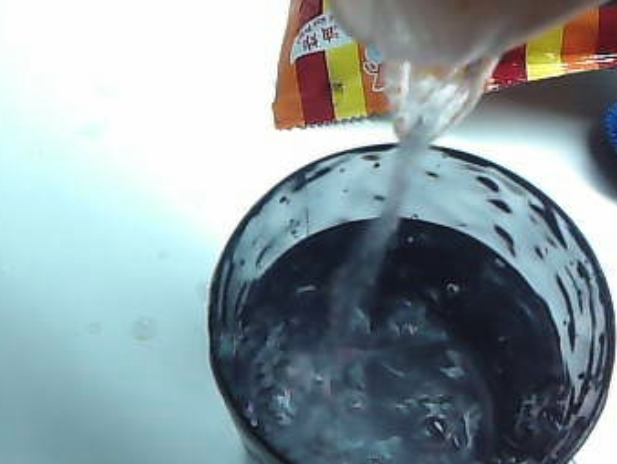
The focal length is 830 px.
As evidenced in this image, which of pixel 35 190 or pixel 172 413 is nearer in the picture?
pixel 172 413

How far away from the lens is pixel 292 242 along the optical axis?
19.0cm

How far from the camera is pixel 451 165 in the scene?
0.586ft

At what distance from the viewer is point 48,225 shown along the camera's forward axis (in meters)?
0.280

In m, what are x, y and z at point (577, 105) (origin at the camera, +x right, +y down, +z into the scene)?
(0.093, -0.044, 0.299)

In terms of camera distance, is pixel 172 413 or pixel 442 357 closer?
pixel 442 357

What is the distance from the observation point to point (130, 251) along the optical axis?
27.4 cm

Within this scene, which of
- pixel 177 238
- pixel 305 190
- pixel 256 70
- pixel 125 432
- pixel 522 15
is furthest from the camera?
pixel 256 70

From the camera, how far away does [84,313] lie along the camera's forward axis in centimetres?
26.4

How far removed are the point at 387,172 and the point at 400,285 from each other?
3.8cm

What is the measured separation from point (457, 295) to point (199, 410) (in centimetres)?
9.0

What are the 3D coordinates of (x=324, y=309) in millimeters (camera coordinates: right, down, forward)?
(4, 20, 209)

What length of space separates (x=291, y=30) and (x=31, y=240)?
117mm

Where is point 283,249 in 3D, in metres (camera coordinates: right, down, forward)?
(-0.006, 0.004, 0.188)

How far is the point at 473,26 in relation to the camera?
11.8 centimetres

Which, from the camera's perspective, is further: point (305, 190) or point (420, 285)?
point (420, 285)

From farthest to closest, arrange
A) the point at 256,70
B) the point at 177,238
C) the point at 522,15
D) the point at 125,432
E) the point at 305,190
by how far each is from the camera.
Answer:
the point at 256,70, the point at 177,238, the point at 125,432, the point at 305,190, the point at 522,15

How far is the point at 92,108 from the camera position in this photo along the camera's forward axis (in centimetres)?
30.3

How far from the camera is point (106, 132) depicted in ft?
0.977

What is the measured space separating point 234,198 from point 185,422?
0.079 m

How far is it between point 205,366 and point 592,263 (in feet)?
0.432

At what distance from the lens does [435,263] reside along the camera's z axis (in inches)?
8.04

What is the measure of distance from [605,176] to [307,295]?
132 millimetres
